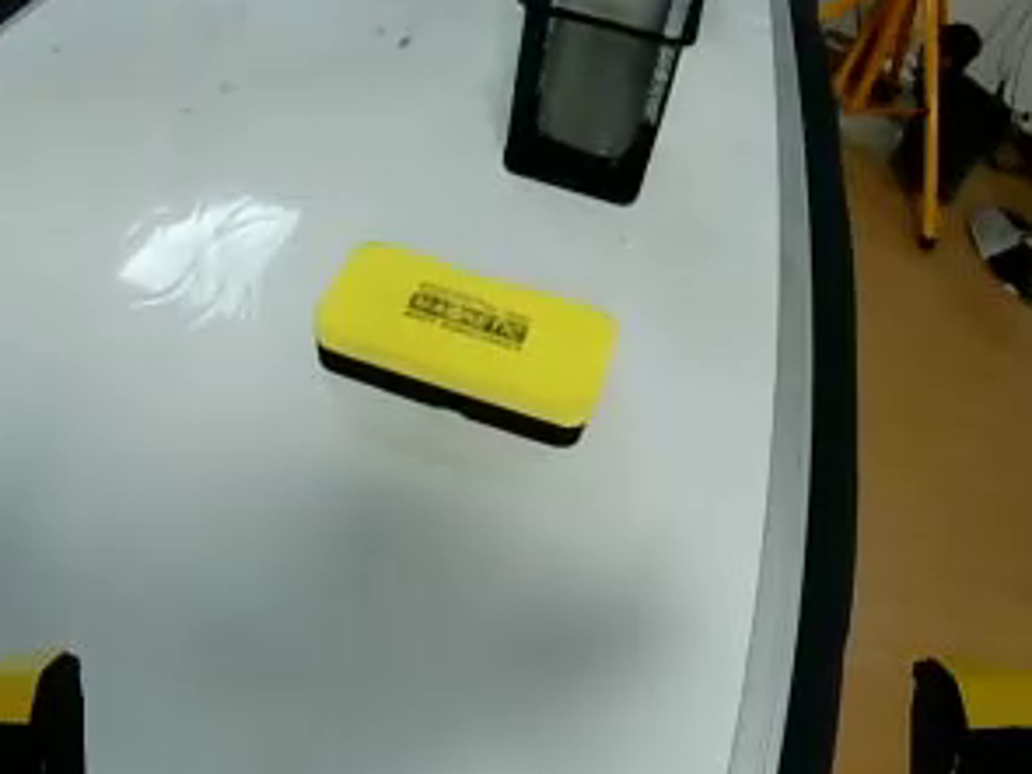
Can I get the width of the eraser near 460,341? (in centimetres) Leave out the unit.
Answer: 5.2
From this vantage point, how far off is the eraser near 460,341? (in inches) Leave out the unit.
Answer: 10.7
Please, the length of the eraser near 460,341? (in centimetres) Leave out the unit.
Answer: 11.1
